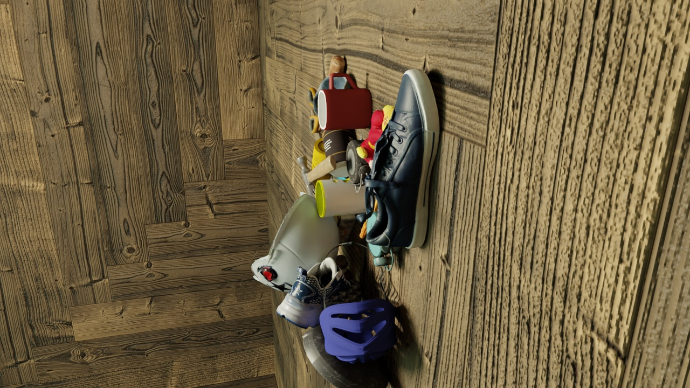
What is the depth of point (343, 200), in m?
1.06
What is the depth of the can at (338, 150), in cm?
115.5
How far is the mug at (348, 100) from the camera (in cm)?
103.6
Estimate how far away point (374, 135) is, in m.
0.86
